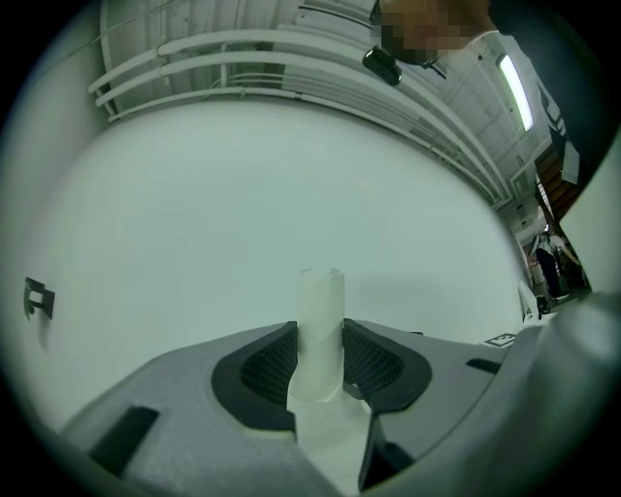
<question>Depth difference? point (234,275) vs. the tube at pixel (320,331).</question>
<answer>~0.180 meters.</answer>
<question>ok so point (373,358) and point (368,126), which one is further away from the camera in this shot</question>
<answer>Point (368,126).</answer>
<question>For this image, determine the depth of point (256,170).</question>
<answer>~0.423 meters.</answer>
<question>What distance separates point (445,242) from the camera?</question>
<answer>~0.549 meters.</answer>
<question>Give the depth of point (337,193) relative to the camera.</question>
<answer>~0.464 meters.</answer>
